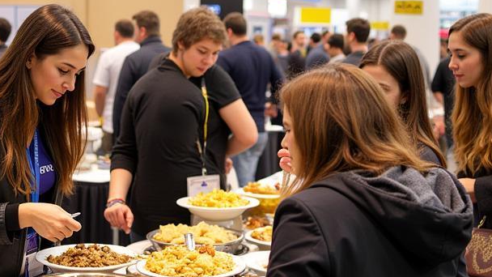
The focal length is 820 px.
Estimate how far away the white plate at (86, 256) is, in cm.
238.7
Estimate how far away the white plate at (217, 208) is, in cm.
301.6
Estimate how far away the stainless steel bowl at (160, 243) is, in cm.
273.8
